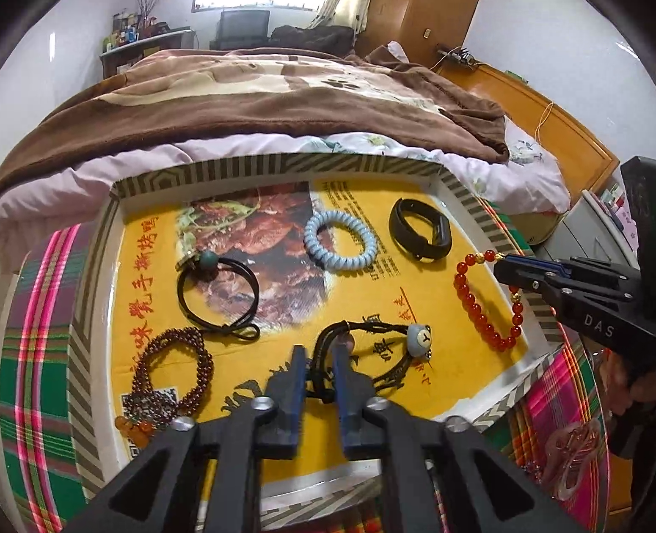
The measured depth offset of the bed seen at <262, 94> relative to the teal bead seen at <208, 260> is 36.8 centimeters.
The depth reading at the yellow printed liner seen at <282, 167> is 21.1 centimeters.
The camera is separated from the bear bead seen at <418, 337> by 14.1 centimeters.
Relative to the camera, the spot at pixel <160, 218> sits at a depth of 17.7 centimeters.
